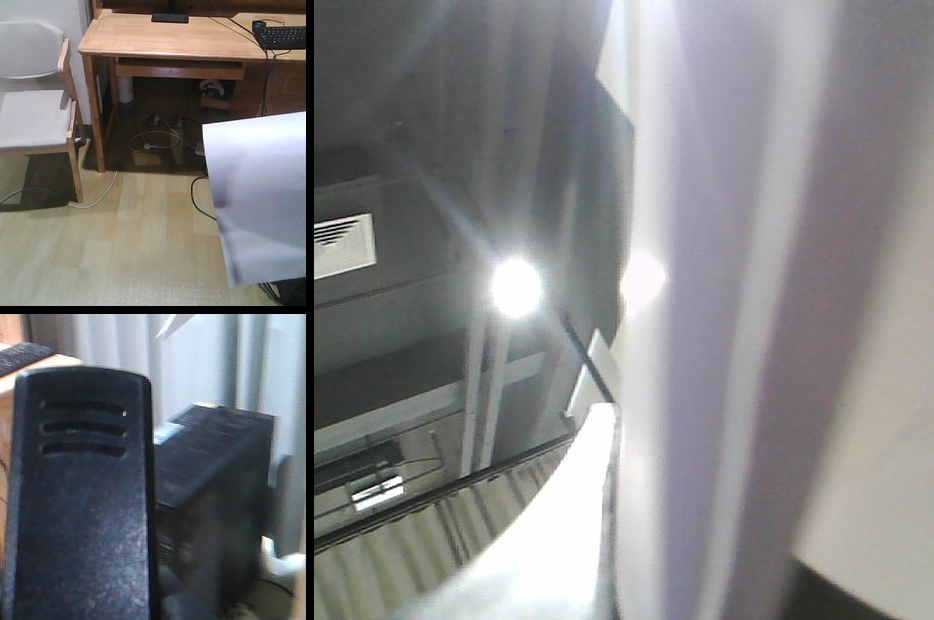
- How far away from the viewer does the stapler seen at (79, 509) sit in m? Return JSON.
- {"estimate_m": 0.111}
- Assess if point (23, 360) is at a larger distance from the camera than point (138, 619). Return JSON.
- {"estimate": true}
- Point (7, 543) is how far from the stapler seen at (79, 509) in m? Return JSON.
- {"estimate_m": 0.017}
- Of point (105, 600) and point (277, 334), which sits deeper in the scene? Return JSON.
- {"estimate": "point (277, 334)"}
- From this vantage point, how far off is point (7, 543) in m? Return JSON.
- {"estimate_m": 0.105}
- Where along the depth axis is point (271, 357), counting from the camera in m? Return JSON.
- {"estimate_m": 1.569}
